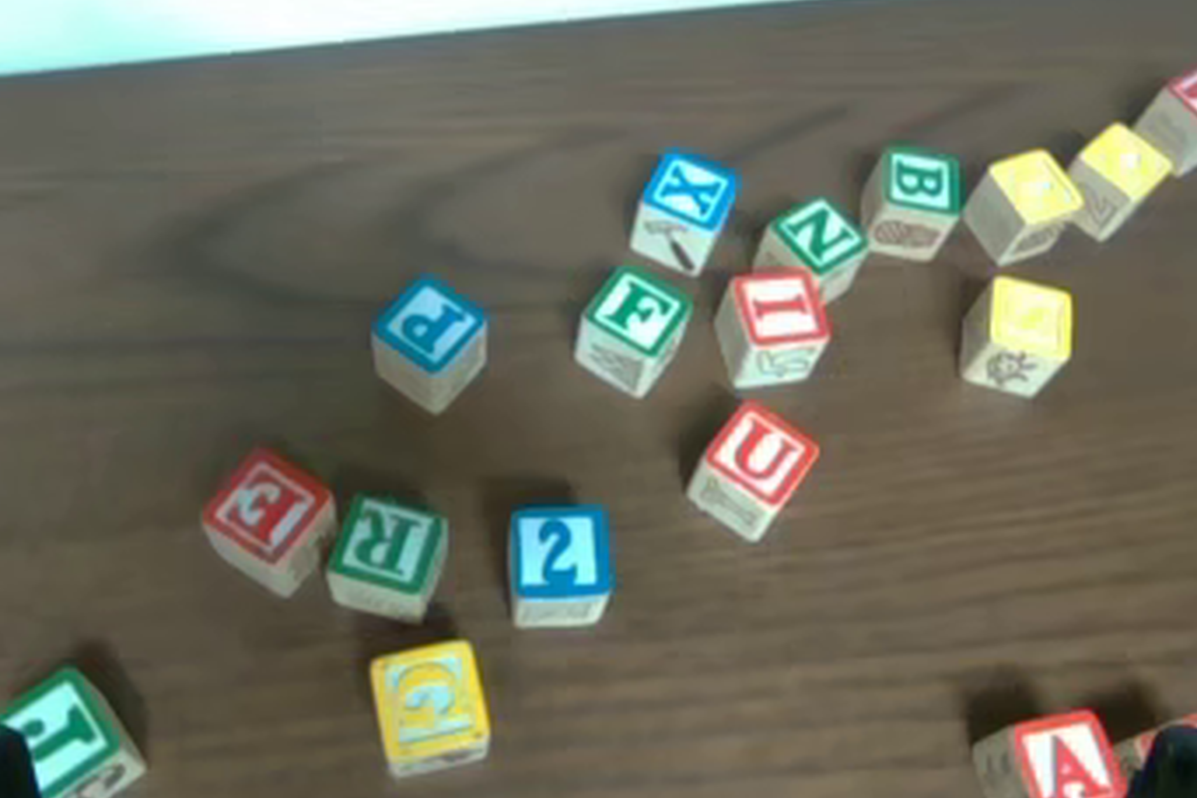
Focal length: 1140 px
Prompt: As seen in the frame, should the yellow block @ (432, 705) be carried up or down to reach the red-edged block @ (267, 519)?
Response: up

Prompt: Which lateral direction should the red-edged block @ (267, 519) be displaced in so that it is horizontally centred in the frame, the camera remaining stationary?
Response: right

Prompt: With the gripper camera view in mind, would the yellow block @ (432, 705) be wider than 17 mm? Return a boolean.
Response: true

